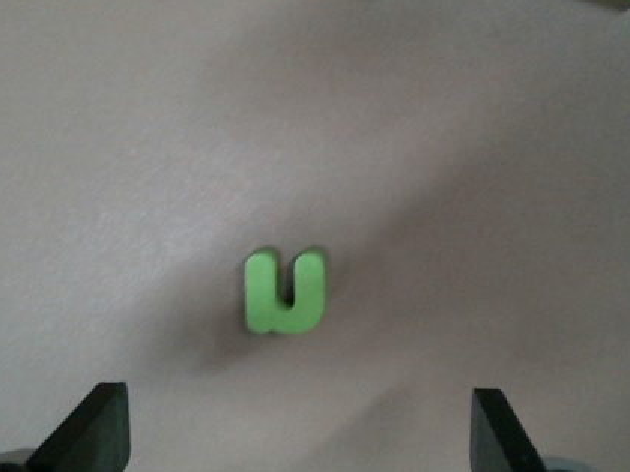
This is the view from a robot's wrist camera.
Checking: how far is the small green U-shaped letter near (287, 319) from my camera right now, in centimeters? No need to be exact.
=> around 18 centimeters
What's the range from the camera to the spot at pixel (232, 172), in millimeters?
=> around 176 millimeters
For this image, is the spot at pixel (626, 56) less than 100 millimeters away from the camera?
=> no
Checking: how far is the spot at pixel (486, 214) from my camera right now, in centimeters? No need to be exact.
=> around 17 centimeters
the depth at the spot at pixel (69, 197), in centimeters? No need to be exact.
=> around 18 centimeters
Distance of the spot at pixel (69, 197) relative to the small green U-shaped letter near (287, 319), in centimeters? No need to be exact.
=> around 8 centimeters
